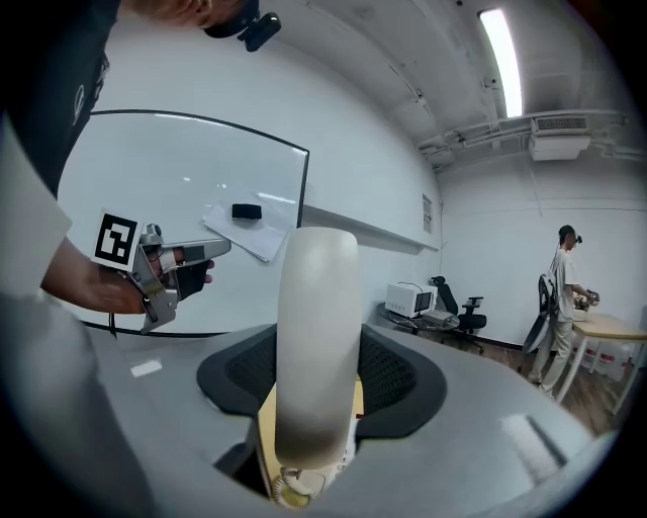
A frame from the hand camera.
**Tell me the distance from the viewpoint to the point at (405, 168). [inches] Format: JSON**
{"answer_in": 65}

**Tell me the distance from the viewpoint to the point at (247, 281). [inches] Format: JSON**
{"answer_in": 22}

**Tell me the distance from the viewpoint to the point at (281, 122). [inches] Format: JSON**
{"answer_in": 30}

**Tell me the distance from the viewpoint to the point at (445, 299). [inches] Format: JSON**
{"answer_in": 77}

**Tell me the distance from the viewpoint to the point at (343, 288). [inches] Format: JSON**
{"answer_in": 3}

